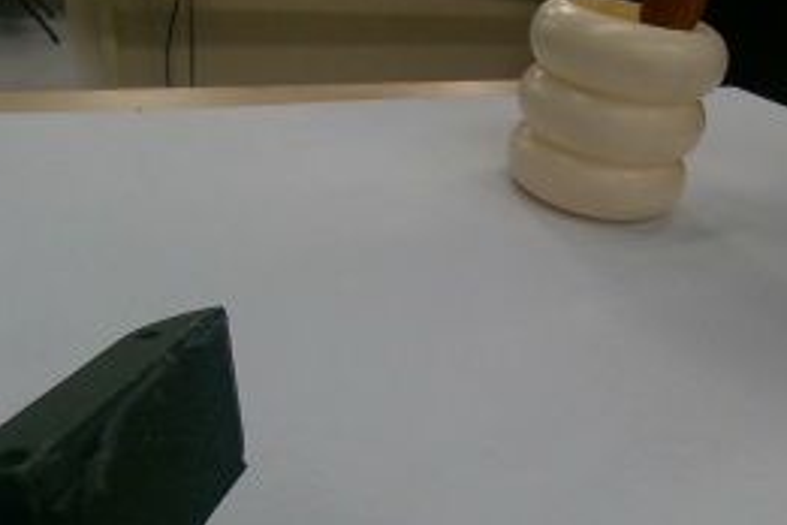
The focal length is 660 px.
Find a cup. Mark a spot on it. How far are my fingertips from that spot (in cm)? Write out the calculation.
Where the fingertips would meet: pixel (550, 332), depth ≈ 11.2 cm
Cup: pixel (616, 107), depth ≈ 32.2 cm
Ahead = object depth - fingertip depth = 32.2 - 11.2 = 21.0 cm
Right of the fingertips ≈ 5.1 cm
Down from the fingertips ≈ -10.7 cm
Straight-line distance = √(ahead² + right² + down²) = √(21.0² + 5.1² + (-10.7)²) = 24.1 cm
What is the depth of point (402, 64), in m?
1.632
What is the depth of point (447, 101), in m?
0.500
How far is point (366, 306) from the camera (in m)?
0.257
